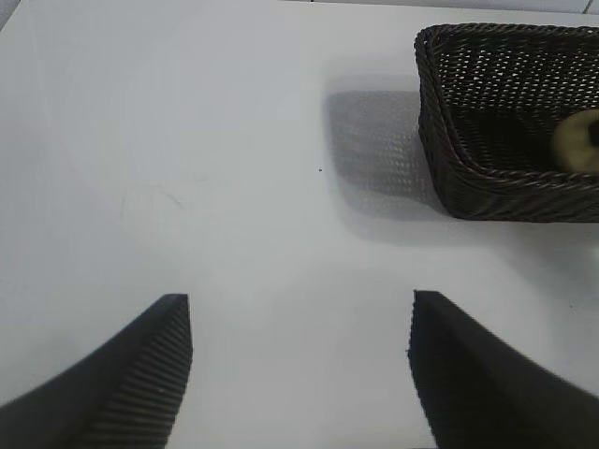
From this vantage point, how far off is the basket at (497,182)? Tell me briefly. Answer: Roughly 0.355 m from the viewpoint.
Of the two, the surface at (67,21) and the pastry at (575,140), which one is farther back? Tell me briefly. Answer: The surface at (67,21).
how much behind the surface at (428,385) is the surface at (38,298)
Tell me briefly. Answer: 0.258 m behind.
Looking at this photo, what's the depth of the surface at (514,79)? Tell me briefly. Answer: I'd say 0.497 m.
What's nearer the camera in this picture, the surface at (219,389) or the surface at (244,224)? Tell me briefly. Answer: The surface at (219,389) is the nearer one.
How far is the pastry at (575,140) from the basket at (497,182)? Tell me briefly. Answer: Straight line: 0.157 m.
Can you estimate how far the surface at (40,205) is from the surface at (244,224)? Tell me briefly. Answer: I'd say 0.177 m.
